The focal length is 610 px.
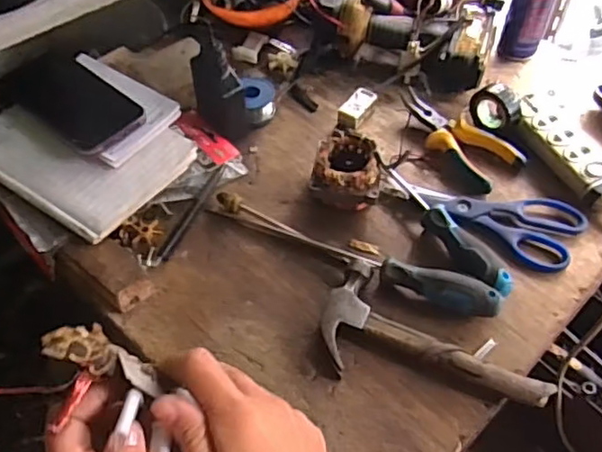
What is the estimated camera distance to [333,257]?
61.1 cm

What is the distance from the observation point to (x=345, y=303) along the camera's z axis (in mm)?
550

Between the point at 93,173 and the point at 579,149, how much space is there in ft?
1.665

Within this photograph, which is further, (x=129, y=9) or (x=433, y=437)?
(x=129, y=9)

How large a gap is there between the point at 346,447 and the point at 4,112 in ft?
1.585

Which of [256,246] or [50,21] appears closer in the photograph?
[256,246]

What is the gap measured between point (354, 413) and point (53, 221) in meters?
0.334

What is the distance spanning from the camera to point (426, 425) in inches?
19.94

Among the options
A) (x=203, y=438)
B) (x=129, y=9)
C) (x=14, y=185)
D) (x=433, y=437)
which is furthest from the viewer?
(x=129, y=9)

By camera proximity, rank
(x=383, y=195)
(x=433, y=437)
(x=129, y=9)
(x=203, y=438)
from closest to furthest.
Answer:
(x=203, y=438)
(x=433, y=437)
(x=383, y=195)
(x=129, y=9)

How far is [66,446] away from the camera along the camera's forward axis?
0.296m

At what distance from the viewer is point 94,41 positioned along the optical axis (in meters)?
0.929

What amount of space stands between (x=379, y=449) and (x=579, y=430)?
37.3 cm

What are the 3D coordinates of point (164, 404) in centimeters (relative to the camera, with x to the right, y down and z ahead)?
(-7.1, 9.3, 31.1)

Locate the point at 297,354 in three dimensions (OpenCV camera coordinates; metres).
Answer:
(-0.003, 0.117, 0.546)

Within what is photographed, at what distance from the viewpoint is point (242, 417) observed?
30.8cm

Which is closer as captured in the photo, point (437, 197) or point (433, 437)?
point (433, 437)

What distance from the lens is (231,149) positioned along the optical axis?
68.4cm

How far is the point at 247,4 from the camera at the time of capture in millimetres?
788

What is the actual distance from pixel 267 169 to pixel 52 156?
22.2cm

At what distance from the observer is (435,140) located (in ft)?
2.254

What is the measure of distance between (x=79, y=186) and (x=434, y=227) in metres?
0.354

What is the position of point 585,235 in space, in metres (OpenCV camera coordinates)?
(0.291, 0.010, 0.621)
